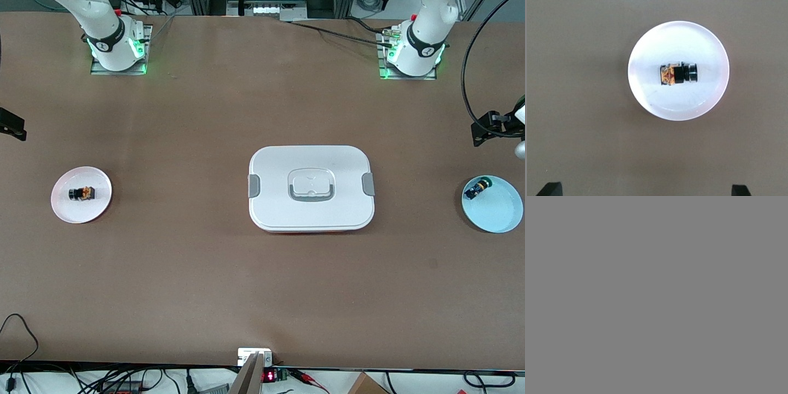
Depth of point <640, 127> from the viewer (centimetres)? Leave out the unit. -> 57.7
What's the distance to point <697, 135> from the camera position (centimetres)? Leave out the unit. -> 58.1
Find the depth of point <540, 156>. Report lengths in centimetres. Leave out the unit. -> 59.9
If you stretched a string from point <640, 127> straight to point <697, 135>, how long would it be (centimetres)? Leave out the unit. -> 11.6
